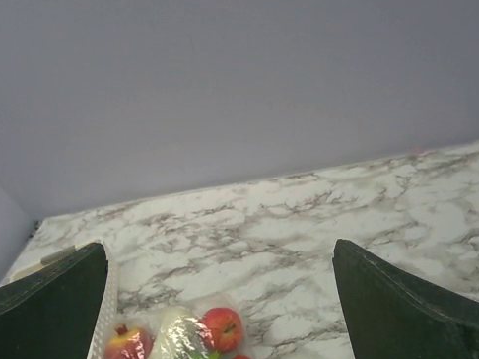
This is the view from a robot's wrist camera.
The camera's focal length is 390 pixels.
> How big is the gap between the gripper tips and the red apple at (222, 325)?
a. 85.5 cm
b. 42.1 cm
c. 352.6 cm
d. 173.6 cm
b. 42.1 cm
